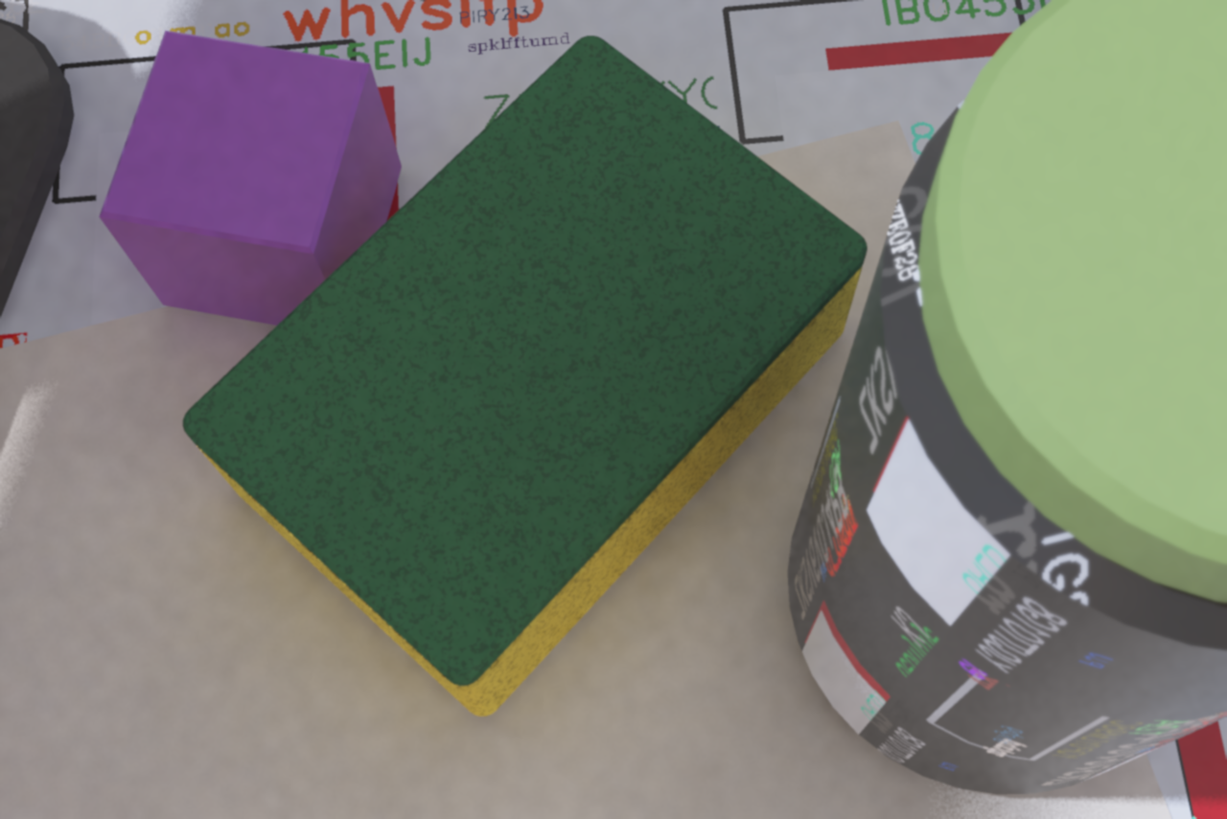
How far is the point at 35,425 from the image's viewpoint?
314mm

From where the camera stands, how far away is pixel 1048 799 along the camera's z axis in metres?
0.283

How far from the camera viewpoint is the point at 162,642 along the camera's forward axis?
0.977 ft

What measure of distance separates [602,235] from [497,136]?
2.9cm

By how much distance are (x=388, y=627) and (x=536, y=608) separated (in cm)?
2.9

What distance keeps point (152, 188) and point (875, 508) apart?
159 mm

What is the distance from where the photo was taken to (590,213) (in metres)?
0.284

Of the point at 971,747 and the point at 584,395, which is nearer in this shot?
the point at 971,747

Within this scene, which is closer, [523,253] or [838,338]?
[523,253]

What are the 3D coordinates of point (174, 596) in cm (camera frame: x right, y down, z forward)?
(-8.7, 3.7, 30.1)

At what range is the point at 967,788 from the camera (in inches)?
10.91

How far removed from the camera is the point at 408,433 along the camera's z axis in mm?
270

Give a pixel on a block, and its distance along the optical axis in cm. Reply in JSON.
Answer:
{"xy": [249, 175], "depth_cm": 28.6}

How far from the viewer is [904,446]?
174 mm

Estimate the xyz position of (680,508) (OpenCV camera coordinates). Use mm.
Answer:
(13, 20, 301)

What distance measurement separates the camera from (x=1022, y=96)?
159mm

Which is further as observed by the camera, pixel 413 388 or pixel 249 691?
pixel 249 691

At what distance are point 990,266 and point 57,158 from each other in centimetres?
24.2
